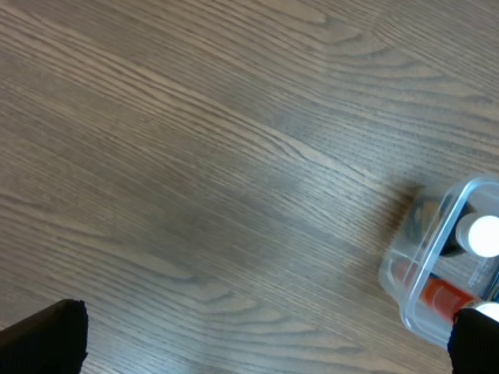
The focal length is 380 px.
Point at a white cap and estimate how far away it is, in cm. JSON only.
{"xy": [483, 232], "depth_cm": 26.3}
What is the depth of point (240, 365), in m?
0.375
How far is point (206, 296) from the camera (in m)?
0.371
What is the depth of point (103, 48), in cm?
35.8
